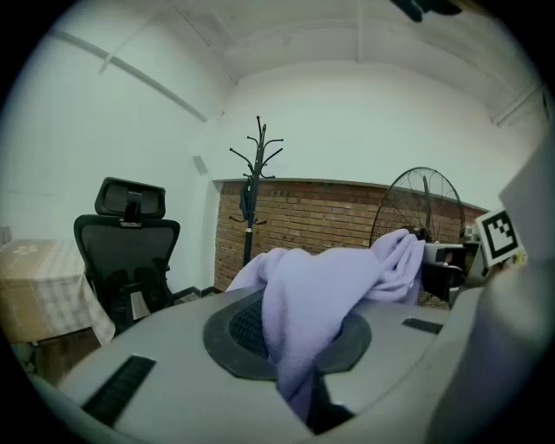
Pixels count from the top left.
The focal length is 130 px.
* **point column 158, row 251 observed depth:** 52cm
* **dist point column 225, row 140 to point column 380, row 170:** 159cm
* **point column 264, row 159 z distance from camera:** 115cm
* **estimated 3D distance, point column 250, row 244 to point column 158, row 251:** 54cm
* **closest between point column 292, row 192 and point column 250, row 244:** point column 250, row 244
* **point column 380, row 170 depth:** 82cm
